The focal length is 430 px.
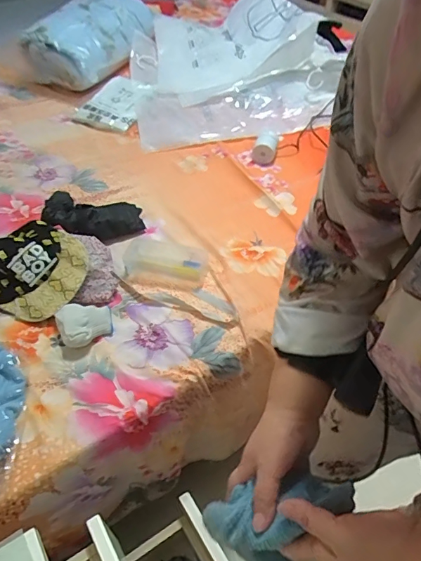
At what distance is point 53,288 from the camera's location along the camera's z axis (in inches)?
32.87

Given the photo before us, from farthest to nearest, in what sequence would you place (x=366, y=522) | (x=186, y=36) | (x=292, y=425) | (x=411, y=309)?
(x=186, y=36) > (x=292, y=425) > (x=366, y=522) > (x=411, y=309)

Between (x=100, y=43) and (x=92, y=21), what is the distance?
102 mm

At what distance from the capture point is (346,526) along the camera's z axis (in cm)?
35.1

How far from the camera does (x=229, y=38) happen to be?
67.69 inches

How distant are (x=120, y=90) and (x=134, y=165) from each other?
1.466 ft

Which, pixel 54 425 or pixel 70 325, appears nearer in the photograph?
pixel 54 425

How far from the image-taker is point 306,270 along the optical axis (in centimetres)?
42.6

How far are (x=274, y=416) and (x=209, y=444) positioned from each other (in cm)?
55.1

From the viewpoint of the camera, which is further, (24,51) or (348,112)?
(24,51)

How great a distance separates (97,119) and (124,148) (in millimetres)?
202

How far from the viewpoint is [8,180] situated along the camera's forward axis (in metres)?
1.16

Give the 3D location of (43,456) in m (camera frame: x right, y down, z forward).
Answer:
(-0.258, 0.272, 0.669)

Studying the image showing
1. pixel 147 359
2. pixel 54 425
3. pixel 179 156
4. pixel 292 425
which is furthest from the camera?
pixel 179 156

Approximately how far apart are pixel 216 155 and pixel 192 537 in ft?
3.12

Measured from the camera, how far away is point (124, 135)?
1333 mm

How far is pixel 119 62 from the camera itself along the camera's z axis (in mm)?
1599

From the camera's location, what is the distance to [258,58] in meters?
1.44

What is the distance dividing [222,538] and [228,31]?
6.091ft

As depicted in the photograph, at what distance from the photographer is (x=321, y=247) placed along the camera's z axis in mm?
412

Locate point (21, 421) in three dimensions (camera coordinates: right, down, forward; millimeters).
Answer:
(-304, 227, 695)

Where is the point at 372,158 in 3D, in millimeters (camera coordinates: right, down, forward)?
(102, -77, 275)

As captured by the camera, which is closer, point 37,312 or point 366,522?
point 366,522
